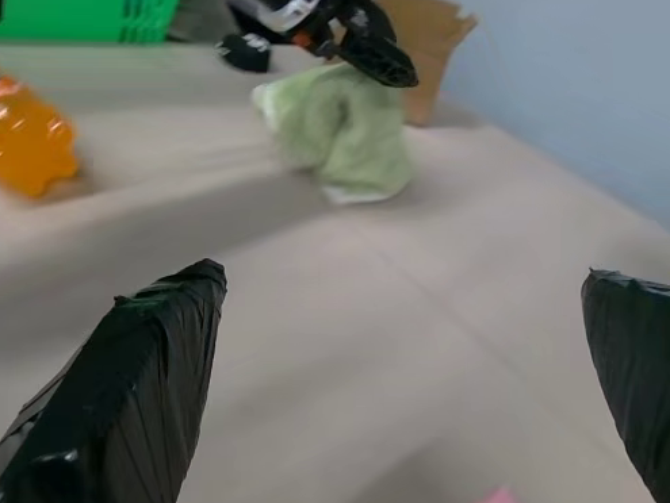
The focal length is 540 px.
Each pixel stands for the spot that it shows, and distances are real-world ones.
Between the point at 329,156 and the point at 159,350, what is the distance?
0.374m

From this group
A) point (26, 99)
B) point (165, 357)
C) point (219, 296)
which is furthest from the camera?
point (26, 99)

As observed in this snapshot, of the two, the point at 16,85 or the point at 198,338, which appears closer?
the point at 198,338

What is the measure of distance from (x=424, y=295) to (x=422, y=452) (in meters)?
0.131

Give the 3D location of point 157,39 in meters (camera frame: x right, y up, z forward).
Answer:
(-0.208, 0.249, 0.625)

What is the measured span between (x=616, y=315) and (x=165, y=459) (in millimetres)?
74

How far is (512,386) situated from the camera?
1.031 ft

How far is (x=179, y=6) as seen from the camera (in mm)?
622

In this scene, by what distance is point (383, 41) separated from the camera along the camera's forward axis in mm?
371

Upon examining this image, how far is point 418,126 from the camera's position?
63.3cm

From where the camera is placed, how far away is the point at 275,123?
42.9 cm

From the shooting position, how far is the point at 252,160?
1.520 ft

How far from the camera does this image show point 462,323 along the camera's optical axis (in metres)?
0.354

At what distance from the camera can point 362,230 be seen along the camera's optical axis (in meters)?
0.416

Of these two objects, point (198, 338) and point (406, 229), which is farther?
point (406, 229)

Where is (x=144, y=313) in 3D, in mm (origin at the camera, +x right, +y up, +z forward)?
(-26, -8, 73)

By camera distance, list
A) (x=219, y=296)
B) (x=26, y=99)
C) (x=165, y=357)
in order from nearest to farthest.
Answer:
(x=165, y=357)
(x=219, y=296)
(x=26, y=99)

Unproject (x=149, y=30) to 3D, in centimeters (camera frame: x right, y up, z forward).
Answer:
(-21.3, 25.4, 61.0)

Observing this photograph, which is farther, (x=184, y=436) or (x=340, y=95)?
(x=340, y=95)

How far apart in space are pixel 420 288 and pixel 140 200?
20.5 cm

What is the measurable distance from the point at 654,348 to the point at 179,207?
344 millimetres

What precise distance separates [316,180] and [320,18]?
14.1cm

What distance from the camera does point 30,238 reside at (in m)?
0.316
